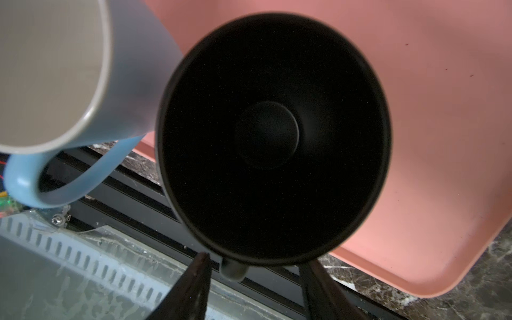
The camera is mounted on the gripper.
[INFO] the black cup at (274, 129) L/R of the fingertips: right
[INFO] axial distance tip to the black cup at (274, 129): 8.8cm
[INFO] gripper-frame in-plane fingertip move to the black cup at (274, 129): 1.8cm right; 3.9cm up
